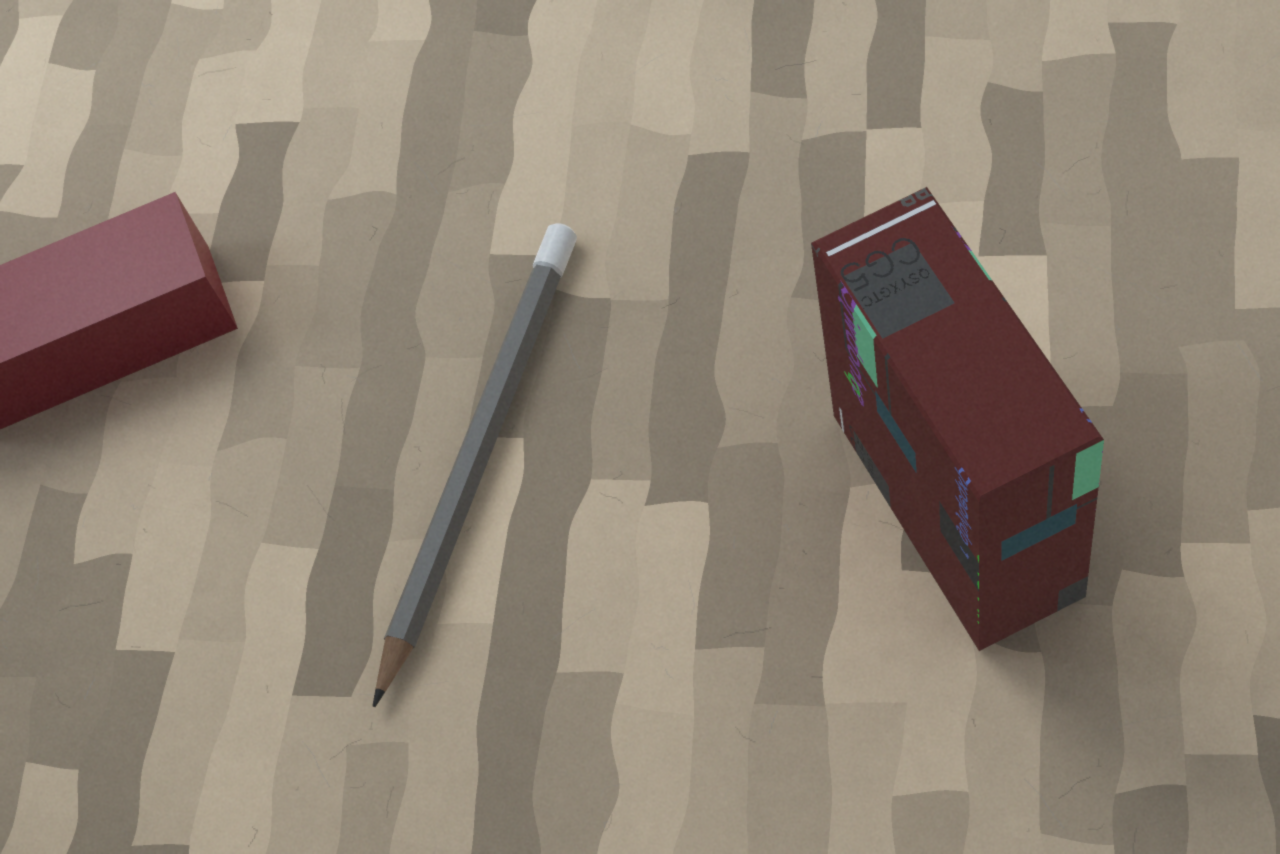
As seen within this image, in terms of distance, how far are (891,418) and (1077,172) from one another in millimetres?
125

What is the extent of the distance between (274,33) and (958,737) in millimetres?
294

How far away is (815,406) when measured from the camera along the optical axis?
50.2 cm

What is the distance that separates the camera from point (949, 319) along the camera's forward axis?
41.6cm

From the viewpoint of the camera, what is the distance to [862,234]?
42.9 centimetres

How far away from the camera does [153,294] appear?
1.696 ft

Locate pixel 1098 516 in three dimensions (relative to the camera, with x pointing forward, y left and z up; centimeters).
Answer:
(47.6, -11.0, -2.1)

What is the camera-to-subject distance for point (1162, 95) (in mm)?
532

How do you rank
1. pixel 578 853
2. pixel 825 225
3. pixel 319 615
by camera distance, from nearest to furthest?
1. pixel 578 853
2. pixel 319 615
3. pixel 825 225

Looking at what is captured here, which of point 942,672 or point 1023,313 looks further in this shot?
point 1023,313

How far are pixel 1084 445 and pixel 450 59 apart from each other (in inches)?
9.97

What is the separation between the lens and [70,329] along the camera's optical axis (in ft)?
1.692

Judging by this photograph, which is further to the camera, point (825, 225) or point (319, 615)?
point (825, 225)

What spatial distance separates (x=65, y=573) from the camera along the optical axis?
511 mm

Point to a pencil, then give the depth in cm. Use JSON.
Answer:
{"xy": [474, 454], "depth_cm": 50.1}

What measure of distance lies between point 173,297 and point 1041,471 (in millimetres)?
240

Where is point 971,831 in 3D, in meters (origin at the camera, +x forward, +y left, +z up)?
(0.445, -0.074, -0.091)

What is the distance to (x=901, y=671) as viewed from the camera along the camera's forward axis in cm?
46.5
